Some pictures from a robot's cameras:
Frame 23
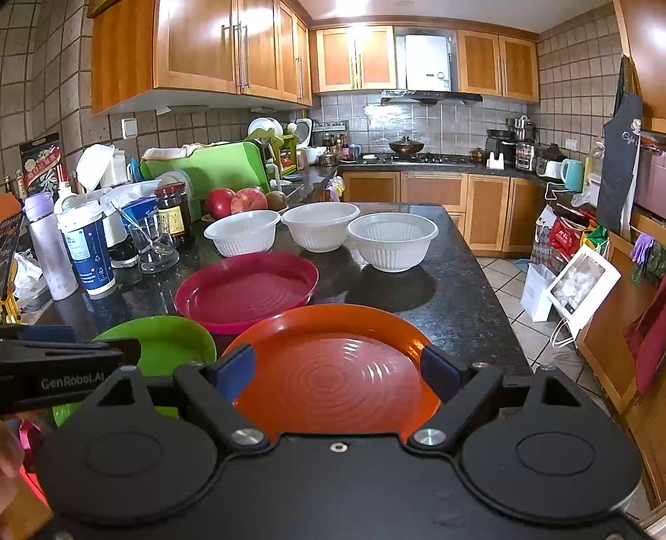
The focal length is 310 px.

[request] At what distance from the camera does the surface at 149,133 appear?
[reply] 1.07 m
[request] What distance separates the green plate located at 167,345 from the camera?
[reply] 0.28 m
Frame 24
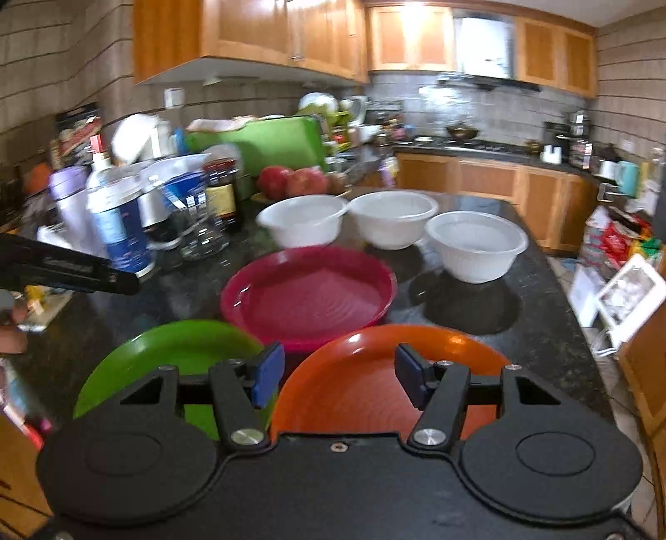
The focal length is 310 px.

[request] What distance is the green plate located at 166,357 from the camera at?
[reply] 0.25 m
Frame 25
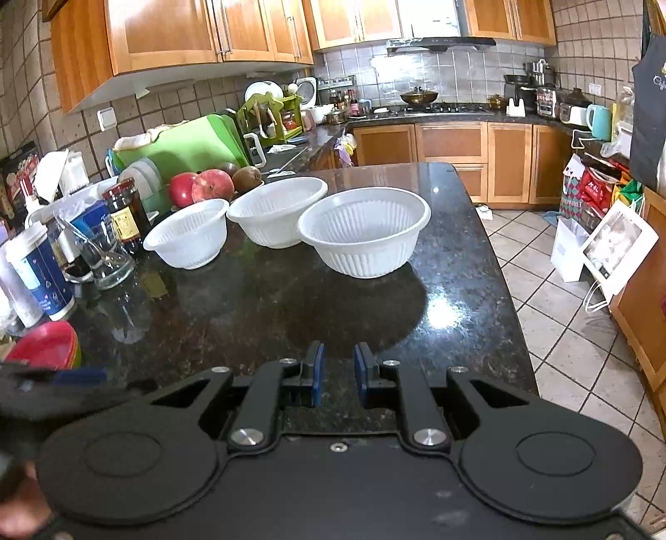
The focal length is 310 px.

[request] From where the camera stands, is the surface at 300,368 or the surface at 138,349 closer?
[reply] the surface at 300,368
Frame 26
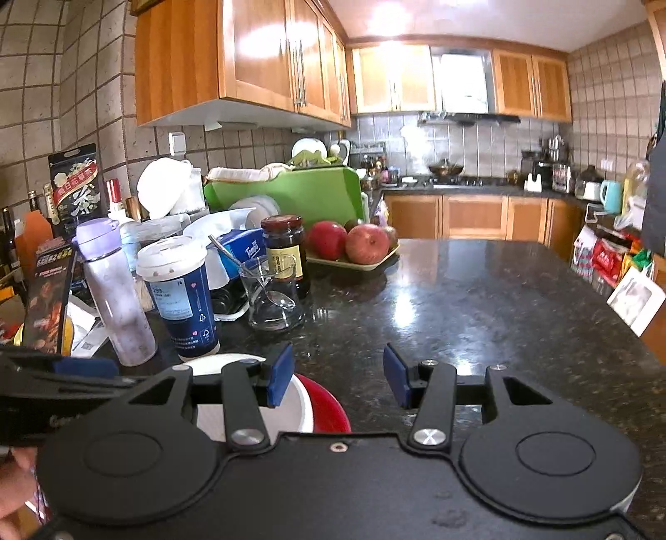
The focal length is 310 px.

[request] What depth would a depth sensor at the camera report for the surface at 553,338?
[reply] 0.33 m
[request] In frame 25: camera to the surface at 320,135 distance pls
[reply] 1.90 m
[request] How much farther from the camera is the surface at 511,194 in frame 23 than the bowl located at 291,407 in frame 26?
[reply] 2.21 m
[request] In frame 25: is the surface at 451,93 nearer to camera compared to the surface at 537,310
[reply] no
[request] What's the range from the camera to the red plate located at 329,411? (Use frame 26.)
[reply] 0.25 m
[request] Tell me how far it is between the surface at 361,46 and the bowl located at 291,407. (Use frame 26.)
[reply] 2.99 m
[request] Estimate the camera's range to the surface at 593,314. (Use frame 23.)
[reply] 1.24 m
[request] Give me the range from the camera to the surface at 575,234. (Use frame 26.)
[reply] 2.25 m
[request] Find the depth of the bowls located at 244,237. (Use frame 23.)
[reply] 0.42 m
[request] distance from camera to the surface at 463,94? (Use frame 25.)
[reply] 2.41 m
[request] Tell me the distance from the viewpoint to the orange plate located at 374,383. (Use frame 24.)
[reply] 0.23 m
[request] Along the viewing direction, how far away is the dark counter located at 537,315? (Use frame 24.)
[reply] 0.29 m
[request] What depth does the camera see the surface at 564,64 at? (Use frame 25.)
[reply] 1.63 m
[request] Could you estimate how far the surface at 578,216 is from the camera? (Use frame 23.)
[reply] 1.52 m
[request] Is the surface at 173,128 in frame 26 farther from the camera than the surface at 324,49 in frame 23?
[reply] no
